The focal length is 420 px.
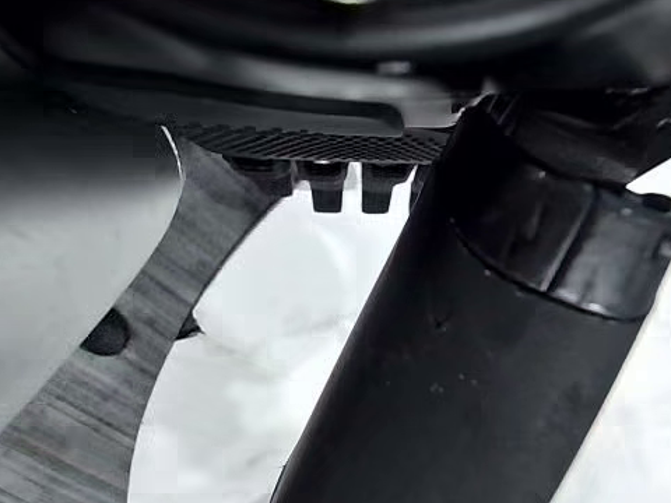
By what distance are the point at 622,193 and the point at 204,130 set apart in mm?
65

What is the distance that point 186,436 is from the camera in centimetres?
25.0

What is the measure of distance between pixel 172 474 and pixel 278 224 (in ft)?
0.53

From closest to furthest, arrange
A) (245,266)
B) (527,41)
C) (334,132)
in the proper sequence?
1. (527,41)
2. (334,132)
3. (245,266)

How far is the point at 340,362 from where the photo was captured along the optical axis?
0.237 feet

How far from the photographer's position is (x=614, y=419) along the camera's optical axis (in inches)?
12.69

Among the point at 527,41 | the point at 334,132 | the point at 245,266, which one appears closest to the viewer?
the point at 527,41

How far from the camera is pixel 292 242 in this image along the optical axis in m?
0.23

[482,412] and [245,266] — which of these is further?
[245,266]

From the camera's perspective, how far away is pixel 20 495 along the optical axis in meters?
0.80

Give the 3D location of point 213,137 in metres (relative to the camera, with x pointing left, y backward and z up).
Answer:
(0.021, -0.078, 0.020)

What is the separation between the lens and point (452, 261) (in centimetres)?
6.0

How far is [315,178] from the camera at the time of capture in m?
0.12

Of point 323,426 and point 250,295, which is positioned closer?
point 323,426

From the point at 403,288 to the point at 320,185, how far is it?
68 mm

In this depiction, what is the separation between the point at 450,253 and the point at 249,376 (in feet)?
0.72

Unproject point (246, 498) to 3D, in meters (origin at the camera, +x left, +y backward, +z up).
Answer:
(0.058, -0.277, -0.162)

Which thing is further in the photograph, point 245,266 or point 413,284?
point 245,266

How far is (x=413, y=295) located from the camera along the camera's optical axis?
2.50 inches

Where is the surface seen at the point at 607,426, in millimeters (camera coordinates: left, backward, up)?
(-225, -324, -145)

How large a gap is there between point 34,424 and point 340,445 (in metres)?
0.92

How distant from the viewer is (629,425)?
0.32 m

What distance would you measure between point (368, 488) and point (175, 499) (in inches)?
9.61
